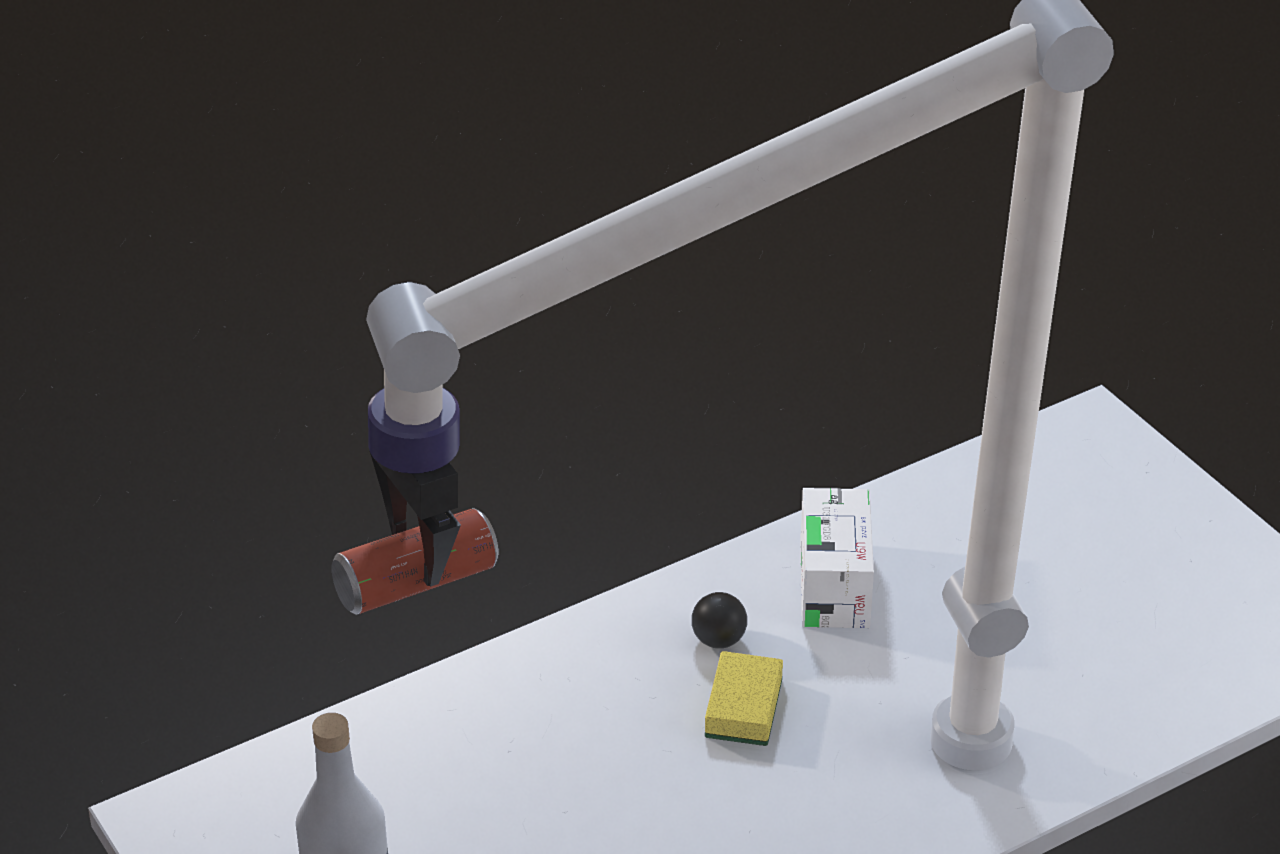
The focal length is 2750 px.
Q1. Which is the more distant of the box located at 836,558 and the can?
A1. box

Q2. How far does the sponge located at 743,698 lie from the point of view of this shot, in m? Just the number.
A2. 2.68

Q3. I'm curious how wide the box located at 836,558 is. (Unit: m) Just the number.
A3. 0.07

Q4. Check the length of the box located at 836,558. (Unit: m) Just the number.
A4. 0.15

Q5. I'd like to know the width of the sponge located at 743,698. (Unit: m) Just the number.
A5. 0.06

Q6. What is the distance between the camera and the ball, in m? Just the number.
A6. 2.74

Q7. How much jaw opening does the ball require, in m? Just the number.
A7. 0.05

